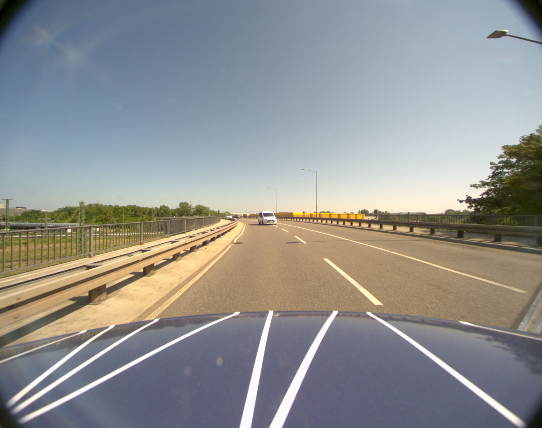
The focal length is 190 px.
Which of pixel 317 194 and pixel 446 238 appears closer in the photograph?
pixel 446 238

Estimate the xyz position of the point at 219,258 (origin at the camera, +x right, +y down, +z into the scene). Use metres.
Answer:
(-2.01, 1.60, 7.22)

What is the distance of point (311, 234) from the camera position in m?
13.1

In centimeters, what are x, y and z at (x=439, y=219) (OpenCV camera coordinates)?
(1090, 21, 1236)

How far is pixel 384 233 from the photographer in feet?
40.8

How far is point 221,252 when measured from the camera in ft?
26.7

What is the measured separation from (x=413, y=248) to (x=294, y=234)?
7.50 metres

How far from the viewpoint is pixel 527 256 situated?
5928mm

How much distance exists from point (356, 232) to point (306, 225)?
8.10m

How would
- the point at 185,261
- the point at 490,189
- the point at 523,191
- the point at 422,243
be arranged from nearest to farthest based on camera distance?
the point at 185,261 < the point at 422,243 < the point at 523,191 < the point at 490,189

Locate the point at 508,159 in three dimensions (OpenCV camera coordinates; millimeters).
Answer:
(15639, -3768, 12603)

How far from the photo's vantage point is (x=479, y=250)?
23.0 ft

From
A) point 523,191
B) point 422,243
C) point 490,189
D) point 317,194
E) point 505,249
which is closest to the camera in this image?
point 505,249

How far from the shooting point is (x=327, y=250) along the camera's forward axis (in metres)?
7.97

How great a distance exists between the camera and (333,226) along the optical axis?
19861mm

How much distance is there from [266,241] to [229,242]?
2.09 meters

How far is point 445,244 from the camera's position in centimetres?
848

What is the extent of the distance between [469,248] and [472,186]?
457 inches

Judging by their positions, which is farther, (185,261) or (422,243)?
(422,243)

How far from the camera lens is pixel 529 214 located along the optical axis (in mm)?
10159

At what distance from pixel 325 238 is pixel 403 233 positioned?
5.07 m

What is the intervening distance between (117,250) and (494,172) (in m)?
23.0
